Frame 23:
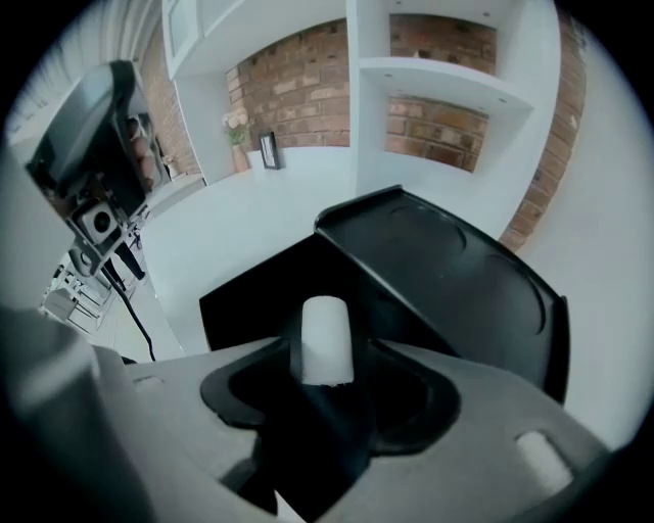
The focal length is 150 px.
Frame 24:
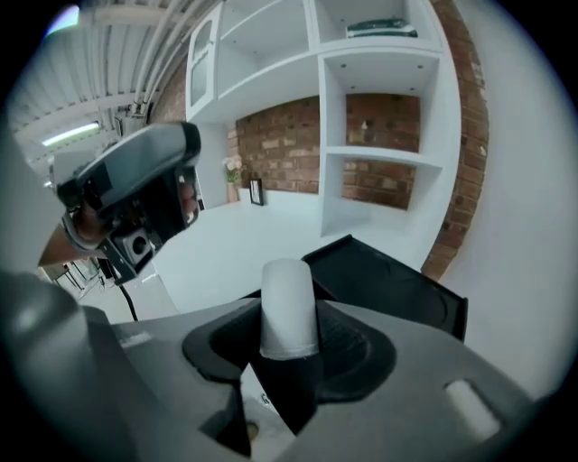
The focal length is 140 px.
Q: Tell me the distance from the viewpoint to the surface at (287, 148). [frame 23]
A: 535mm
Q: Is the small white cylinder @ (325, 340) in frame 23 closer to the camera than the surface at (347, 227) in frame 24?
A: Yep
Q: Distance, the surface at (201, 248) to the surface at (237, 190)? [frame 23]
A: 314mm
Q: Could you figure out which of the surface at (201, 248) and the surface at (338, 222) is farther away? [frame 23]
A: The surface at (201, 248)
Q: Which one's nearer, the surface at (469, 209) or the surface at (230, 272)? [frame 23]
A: The surface at (230, 272)
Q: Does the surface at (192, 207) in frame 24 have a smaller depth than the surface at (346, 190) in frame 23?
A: Yep
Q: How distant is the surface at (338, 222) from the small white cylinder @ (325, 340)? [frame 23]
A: 103mm
